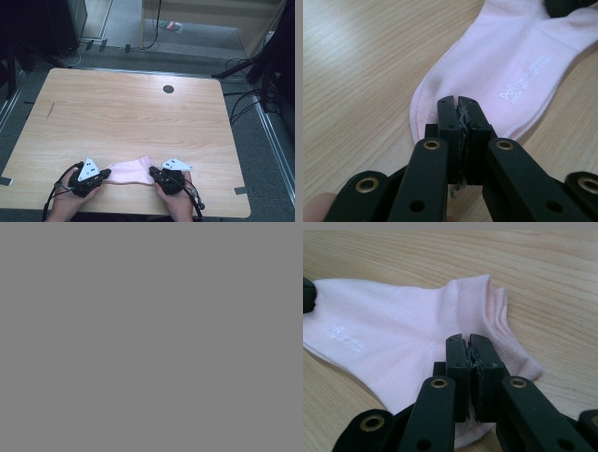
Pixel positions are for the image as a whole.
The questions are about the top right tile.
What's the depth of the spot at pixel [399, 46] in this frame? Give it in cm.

Approximately 14.9 cm.

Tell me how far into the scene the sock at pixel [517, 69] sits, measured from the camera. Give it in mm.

Approximately 132 mm.

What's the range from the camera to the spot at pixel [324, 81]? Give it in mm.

Approximately 128 mm.

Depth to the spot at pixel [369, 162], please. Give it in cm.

Approximately 10.4 cm.

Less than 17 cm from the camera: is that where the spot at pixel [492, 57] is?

Yes.

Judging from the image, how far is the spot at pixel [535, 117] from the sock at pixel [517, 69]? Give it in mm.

Approximately 34 mm.

